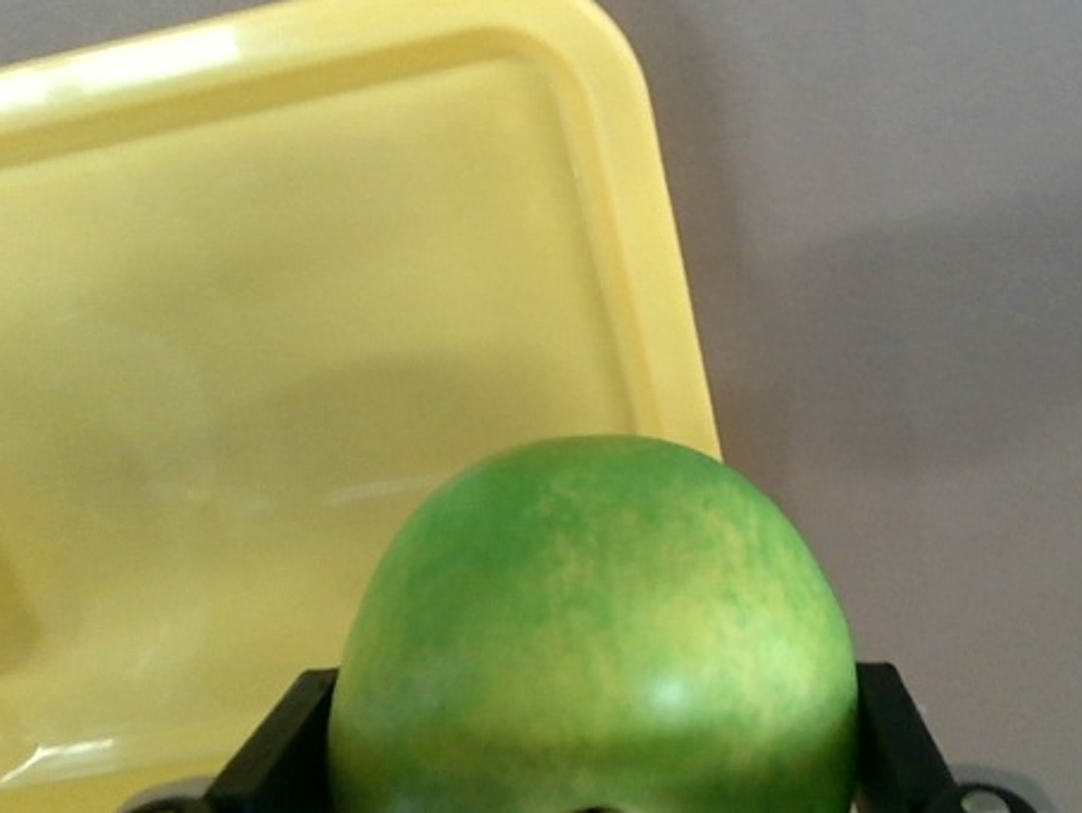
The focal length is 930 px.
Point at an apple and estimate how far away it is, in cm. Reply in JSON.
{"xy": [589, 663], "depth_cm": 11.4}
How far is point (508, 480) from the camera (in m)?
0.135
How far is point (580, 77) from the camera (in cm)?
20.9
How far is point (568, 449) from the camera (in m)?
0.142
